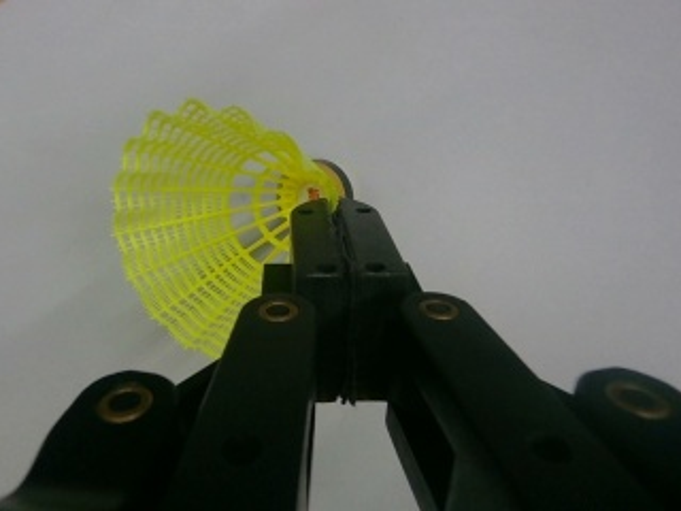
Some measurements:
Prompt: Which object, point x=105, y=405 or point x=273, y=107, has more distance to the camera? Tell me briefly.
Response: Of point x=105, y=405 and point x=273, y=107, the one farther from the camera is point x=273, y=107.

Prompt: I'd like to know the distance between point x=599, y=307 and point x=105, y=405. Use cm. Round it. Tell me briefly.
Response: Going straight from point x=599, y=307 to point x=105, y=405 covers 20 cm.

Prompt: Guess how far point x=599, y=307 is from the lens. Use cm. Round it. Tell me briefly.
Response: From where the picture was taken, point x=599, y=307 is about 20 cm away.

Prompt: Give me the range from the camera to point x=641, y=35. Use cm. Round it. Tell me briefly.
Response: The estimated depth of point x=641, y=35 from the camera is 24 cm.

